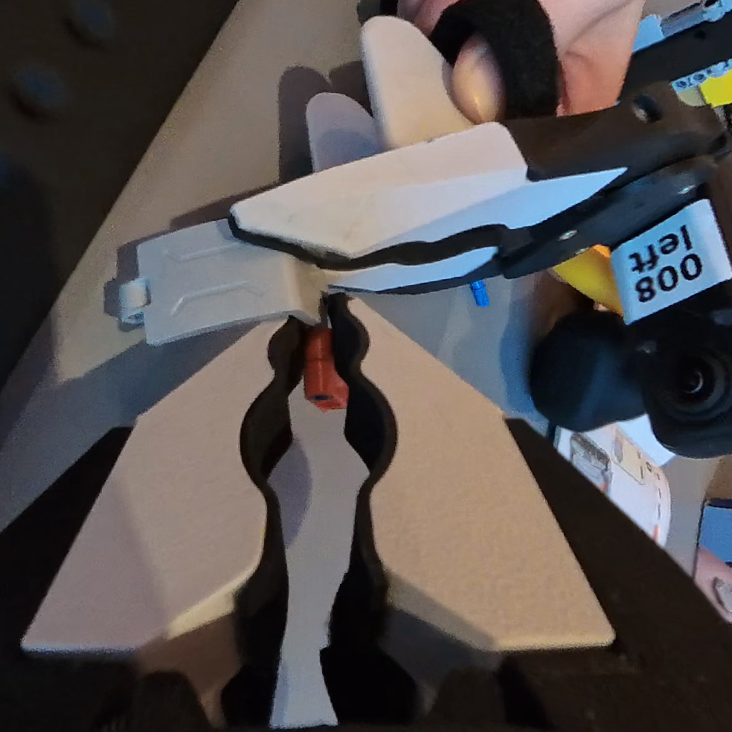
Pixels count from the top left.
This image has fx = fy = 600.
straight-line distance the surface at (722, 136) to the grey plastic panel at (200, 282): 0.15 m.
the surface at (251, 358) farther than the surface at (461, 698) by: 0.05 m.
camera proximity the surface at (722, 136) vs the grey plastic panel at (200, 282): The grey plastic panel at (200, 282).
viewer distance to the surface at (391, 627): 0.07 m.
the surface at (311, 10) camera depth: 0.20 m.
